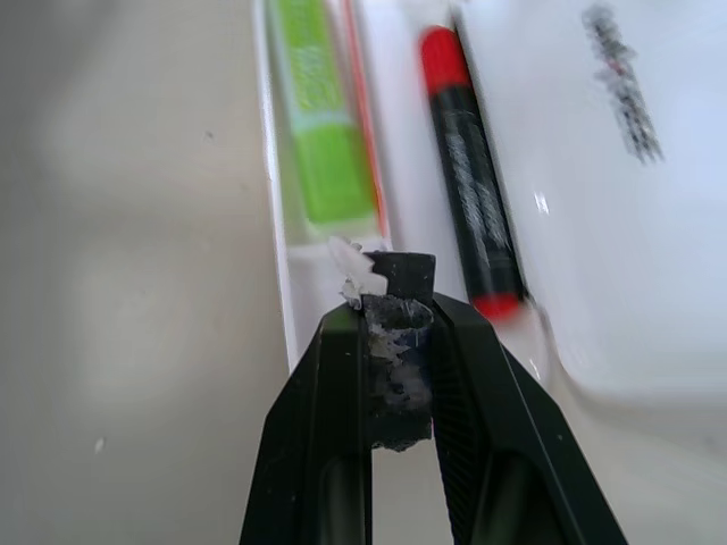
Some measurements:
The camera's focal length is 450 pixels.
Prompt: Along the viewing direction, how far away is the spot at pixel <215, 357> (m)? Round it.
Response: 0.16

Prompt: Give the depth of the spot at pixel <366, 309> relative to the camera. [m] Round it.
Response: 0.09

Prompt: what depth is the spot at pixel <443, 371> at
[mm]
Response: 78

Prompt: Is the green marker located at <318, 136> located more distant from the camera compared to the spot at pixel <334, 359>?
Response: yes

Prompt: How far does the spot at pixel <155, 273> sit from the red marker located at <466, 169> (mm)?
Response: 123

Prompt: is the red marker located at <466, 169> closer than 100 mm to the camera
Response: no

